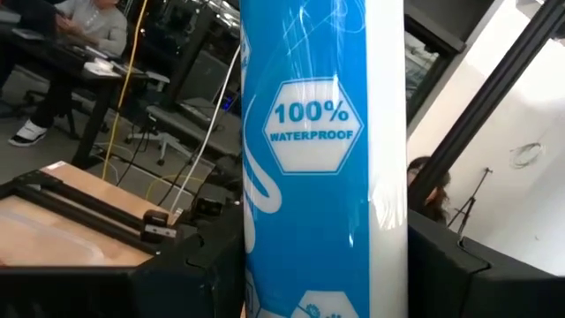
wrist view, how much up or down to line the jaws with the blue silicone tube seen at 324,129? up: 4.1 centimetres
